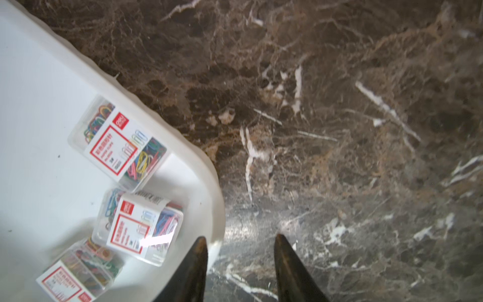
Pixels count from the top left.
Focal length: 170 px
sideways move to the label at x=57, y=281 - Left 0.172 m.
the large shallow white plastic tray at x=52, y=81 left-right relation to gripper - Left.
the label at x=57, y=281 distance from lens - 0.158 m.
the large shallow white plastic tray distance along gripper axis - 0.101 m.
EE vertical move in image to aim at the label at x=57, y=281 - Down.
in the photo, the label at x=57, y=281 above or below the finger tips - Below.
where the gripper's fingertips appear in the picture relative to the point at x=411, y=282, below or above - Above.
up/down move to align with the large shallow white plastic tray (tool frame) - Up 0.071 m.
